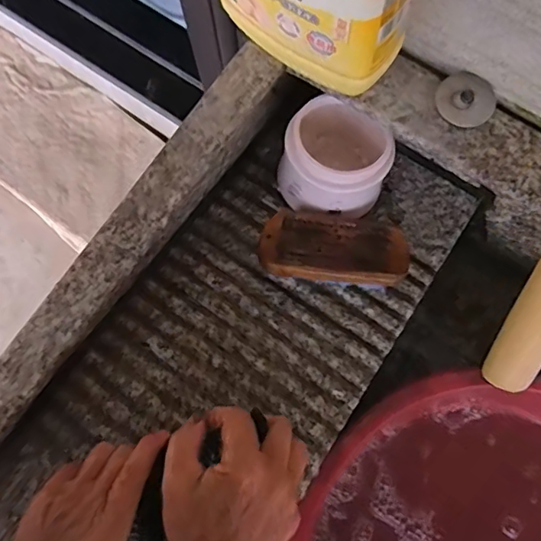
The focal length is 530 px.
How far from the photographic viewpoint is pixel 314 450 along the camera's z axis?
17.24 inches

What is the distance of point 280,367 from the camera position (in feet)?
1.51

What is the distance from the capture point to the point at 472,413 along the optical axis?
0.53 metres

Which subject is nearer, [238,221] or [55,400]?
[55,400]

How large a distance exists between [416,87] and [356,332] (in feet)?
0.70

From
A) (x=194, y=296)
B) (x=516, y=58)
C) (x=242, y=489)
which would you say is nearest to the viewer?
(x=242, y=489)

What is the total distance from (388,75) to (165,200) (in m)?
0.21

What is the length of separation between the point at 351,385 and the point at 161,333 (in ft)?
0.56

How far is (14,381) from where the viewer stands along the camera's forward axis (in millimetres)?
390

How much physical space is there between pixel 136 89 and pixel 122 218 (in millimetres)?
734

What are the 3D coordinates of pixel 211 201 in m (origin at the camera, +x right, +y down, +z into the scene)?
(-0.057, -0.067, 0.516)

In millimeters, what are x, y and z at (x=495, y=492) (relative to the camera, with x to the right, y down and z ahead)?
(215, 212, 511)

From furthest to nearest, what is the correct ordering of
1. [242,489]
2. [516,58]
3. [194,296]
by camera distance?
[194,296] > [516,58] > [242,489]

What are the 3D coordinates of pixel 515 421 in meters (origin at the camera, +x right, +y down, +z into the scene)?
(0.244, 0.150, 0.533)

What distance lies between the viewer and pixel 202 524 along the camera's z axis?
1.058 ft

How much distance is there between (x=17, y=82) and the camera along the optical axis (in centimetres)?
118.5

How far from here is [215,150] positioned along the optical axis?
44.0 cm

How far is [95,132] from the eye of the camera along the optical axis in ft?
3.85

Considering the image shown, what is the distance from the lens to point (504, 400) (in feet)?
1.75

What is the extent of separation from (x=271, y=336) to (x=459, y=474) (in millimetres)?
235

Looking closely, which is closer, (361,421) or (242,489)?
(242,489)

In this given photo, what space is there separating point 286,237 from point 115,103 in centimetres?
83.8

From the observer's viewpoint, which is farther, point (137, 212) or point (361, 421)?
point (361, 421)
